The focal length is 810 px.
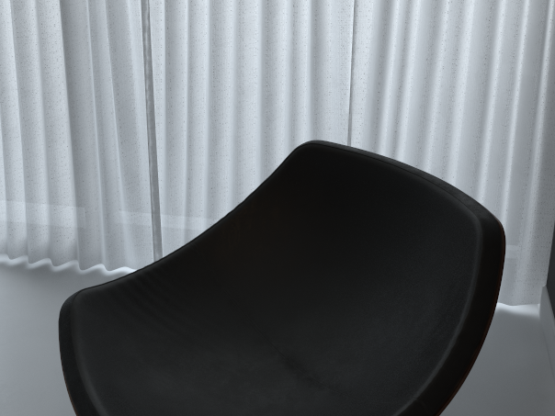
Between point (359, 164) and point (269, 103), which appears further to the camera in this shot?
point (269, 103)

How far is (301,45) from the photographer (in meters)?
2.32

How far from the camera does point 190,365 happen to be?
178 centimetres

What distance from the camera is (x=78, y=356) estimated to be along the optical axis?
1629 millimetres

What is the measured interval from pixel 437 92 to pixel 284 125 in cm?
47

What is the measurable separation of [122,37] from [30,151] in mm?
497

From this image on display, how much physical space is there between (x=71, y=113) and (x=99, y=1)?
35 cm

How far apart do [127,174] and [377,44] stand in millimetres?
880

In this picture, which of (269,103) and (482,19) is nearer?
(482,19)

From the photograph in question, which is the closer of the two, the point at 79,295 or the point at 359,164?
the point at 79,295

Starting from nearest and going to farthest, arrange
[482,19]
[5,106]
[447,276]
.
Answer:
[447,276] < [482,19] < [5,106]

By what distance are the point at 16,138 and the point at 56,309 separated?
562 mm

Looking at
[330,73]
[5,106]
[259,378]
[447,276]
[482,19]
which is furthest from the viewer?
[5,106]

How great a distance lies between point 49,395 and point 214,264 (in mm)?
611

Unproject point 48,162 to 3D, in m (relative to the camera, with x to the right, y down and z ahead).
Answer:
(-0.72, -0.15, 2.59)

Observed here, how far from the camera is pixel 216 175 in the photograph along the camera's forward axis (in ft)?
8.23

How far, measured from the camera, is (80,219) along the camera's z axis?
2.64m

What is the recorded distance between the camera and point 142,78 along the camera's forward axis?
7.97ft

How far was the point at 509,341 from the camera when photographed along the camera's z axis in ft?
7.84

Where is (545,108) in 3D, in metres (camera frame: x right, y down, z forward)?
(0.77, -0.28, 2.27)

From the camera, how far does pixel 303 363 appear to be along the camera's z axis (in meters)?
1.78

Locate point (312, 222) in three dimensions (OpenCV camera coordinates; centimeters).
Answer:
(8, 3, 192)

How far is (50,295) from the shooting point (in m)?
2.61
